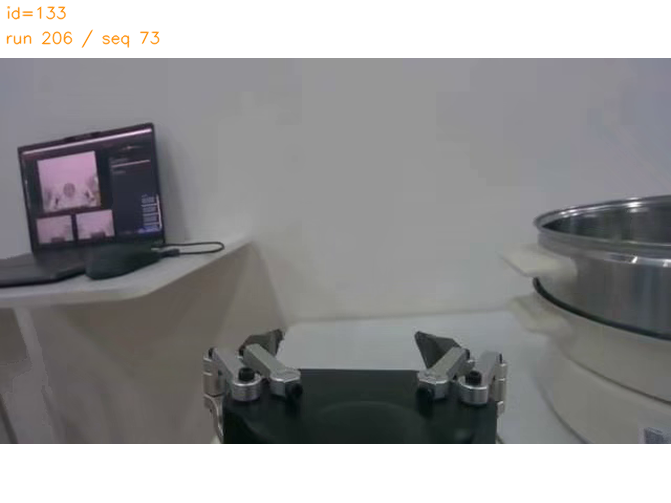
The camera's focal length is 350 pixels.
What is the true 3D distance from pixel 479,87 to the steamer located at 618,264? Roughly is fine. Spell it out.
Nineteen inches.
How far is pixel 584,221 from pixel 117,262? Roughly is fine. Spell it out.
Twenty-four inches.
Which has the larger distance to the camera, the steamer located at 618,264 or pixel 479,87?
Pixel 479,87.
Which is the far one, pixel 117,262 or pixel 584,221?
Pixel 117,262.
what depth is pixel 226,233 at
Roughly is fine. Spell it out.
Twenty-nine inches.
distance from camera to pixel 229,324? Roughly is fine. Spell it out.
Thirty-one inches.
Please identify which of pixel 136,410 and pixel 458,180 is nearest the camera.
Pixel 458,180.
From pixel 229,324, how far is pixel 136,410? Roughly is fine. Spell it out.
Fourteen inches.
